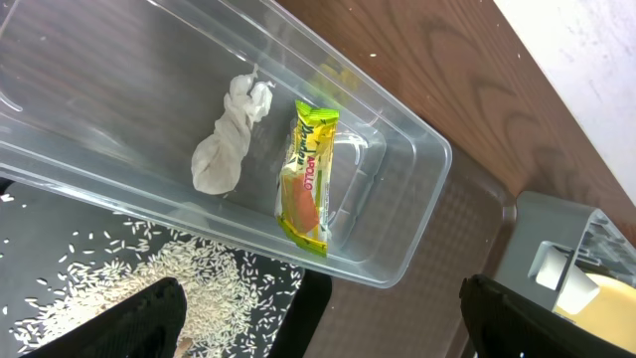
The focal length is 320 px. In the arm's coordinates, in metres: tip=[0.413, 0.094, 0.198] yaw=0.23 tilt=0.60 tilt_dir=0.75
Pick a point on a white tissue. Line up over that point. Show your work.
White tissue: at (222, 149)
Spot straight below the gripper: (200, 188)
Gap right in the picture ~ 0.017 m
Gap up in the picture ~ 0.029 m
Picture right, in the arm's axes = (cos(yaw), sin(yaw)) = (cos(0.23), sin(0.23)) = (0.974, 0.228)
Picture up, in the arm's axes = (-sin(yaw), cos(yaw)) = (-0.228, 0.974)
Move = gap right * picture right + gap up * picture up = 0.017 * (0.974, 0.228) + 0.029 * (-0.228, 0.974) = (0.010, 0.032) m
New position = tip + move = (0.413, 0.094) + (0.010, 0.032) = (0.423, 0.126) m
Length of the move = sqrt(0.010**2 + 0.032**2) = 0.034 m
Lined up to begin with (within 0.02 m)? 0.034 >= 0.02, so no
